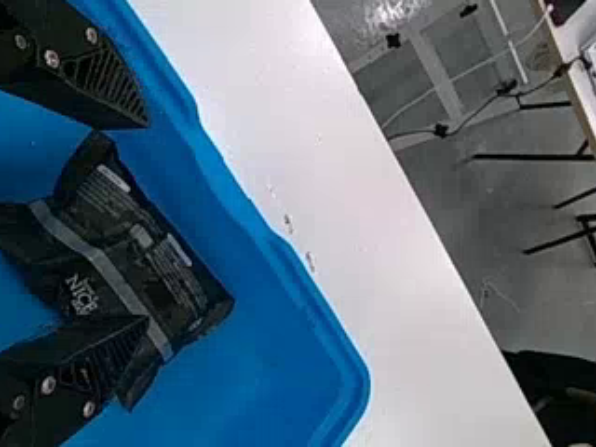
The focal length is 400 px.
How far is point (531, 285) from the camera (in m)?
1.864
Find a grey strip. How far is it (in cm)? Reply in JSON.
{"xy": [54, 226], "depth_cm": 21.5}
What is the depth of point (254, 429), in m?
0.259
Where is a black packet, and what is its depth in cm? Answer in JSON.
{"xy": [101, 256], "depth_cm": 22.1}
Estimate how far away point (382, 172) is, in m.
0.375
